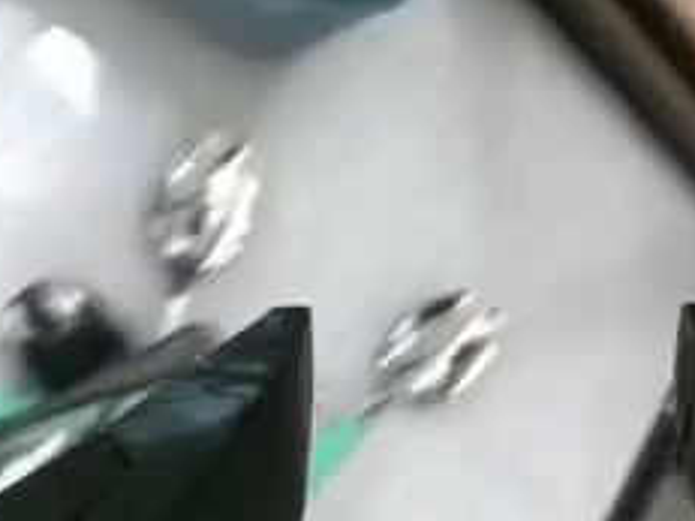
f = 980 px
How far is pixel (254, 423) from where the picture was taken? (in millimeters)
79 mm
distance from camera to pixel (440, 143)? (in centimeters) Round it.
45 cm
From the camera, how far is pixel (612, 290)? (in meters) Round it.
0.48 m
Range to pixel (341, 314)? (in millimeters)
406 mm
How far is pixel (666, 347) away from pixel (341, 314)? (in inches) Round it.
7 in
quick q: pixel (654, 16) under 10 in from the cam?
no
